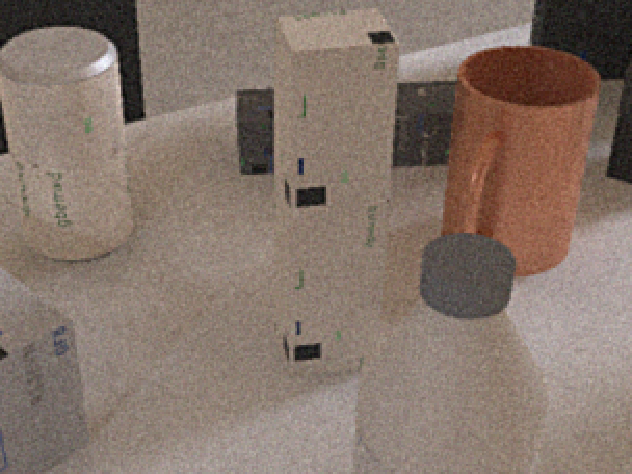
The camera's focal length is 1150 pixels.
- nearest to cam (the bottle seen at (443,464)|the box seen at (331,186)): bottle
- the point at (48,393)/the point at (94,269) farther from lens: point at (94,269)
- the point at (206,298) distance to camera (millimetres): 645
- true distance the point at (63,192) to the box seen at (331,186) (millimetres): 185
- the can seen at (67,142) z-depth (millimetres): 621
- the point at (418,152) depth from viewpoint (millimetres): 760
